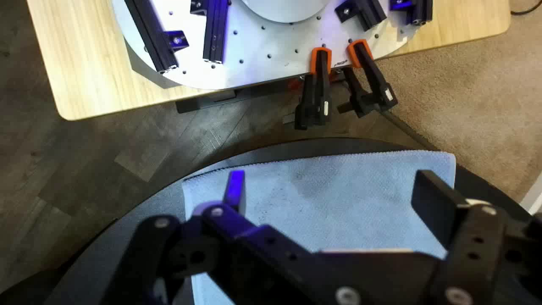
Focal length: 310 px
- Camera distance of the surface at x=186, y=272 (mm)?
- 115 mm
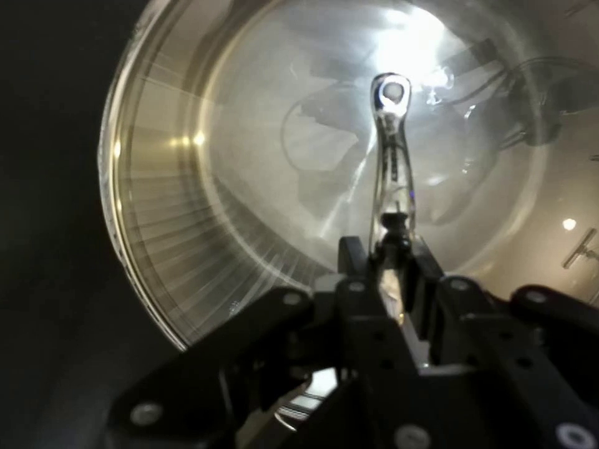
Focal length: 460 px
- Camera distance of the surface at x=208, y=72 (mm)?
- 299 mm
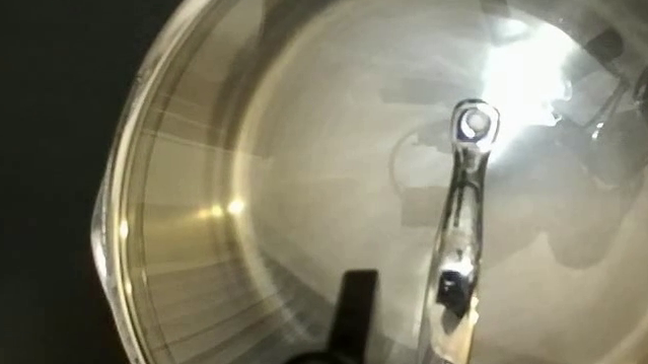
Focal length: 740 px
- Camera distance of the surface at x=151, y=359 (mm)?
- 285 mm
